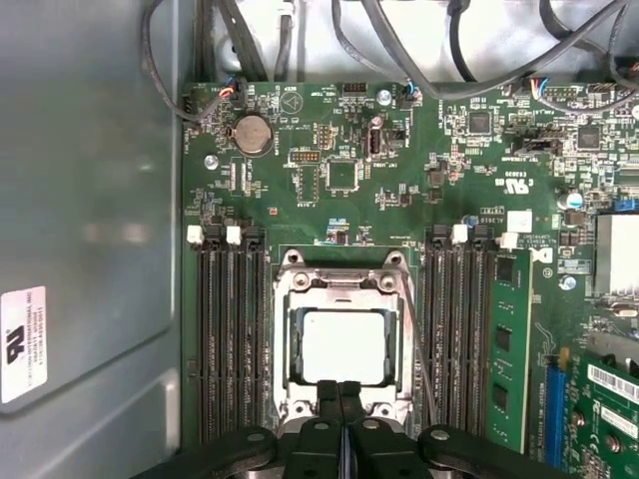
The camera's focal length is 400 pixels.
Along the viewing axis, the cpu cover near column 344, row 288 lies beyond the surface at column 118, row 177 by 5.0cm.
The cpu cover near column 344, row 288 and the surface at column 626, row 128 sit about 17.3cm from each other.
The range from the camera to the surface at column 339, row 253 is 21.7cm.
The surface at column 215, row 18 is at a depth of 23.1cm.
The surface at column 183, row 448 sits 22.4cm from the camera.
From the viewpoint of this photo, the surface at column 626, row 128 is 20.9cm away.
